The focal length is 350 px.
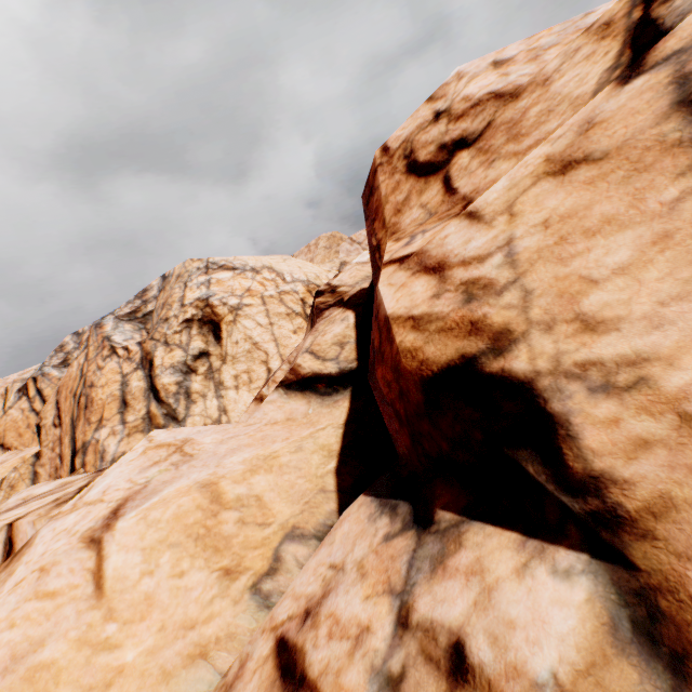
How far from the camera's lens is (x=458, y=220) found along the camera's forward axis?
3320 mm

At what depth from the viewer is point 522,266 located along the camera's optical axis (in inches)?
97.3

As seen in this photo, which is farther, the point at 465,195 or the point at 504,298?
the point at 465,195

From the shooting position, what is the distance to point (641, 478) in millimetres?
1765

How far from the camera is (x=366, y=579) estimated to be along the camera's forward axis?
264 cm

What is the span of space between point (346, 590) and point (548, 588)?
151cm

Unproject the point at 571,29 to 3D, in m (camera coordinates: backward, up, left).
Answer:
(-4.70, 4.30, -3.06)

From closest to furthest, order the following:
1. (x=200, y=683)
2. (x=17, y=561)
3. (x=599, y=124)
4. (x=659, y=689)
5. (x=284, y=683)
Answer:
(x=659, y=689)
(x=284, y=683)
(x=599, y=124)
(x=200, y=683)
(x=17, y=561)

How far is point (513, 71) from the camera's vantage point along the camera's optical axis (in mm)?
4883

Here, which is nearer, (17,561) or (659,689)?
(659,689)

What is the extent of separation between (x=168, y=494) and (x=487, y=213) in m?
5.37

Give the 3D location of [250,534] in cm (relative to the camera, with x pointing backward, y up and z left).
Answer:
(-447, -244, 124)

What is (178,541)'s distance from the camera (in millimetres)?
4379

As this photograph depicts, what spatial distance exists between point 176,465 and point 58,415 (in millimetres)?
22505

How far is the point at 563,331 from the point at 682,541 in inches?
46.1

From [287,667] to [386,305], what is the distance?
3018mm

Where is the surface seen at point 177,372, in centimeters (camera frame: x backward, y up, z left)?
(-1653, -127, 803)

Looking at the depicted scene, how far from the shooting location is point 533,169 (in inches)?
115

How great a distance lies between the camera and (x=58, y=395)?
22516 mm

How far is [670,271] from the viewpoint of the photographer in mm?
1952

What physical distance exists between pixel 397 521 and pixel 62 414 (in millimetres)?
26057

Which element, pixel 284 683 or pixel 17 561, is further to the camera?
pixel 17 561

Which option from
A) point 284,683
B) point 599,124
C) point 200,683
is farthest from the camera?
point 200,683
